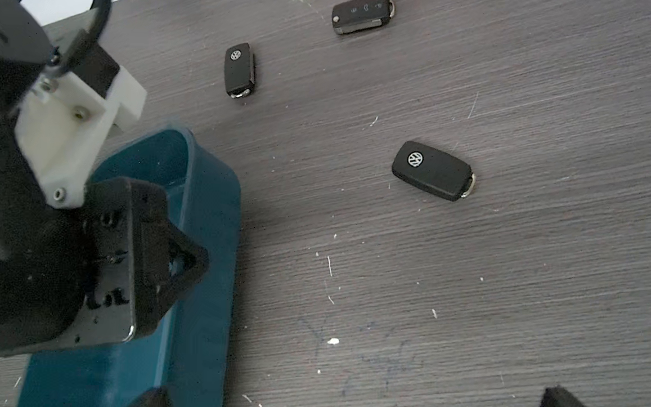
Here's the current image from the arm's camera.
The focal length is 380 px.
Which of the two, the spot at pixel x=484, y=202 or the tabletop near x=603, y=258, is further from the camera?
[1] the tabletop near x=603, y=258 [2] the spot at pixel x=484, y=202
[2] the spot at pixel x=484, y=202
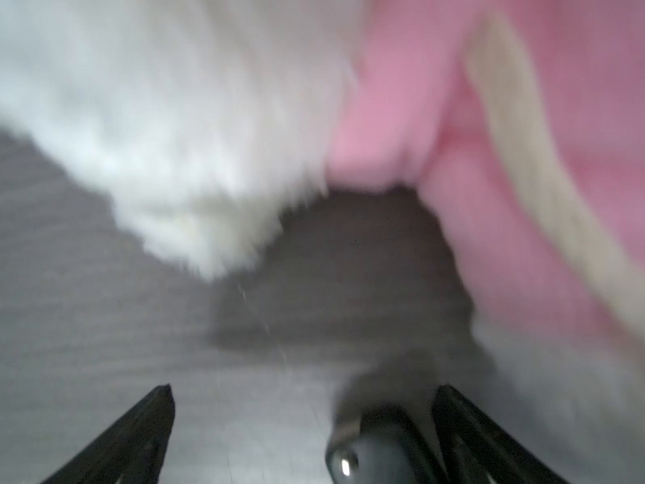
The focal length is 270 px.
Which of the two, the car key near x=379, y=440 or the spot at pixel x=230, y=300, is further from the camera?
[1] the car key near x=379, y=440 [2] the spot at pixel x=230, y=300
[2] the spot at pixel x=230, y=300
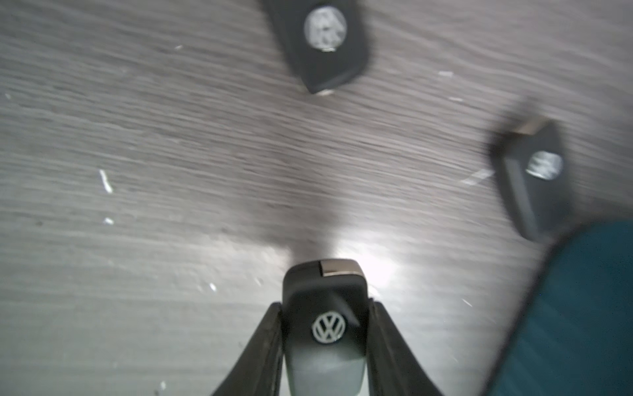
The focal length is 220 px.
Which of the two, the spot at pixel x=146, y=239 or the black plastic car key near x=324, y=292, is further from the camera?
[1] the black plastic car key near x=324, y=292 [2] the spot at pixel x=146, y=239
[2] the spot at pixel x=146, y=239
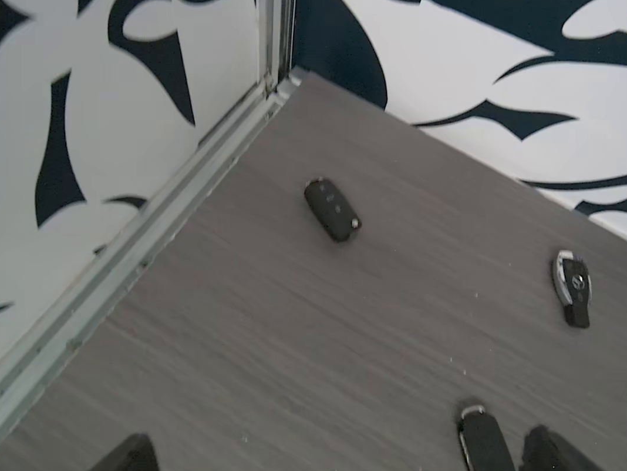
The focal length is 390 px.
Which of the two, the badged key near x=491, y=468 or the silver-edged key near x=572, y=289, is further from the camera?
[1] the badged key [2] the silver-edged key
[2] the silver-edged key
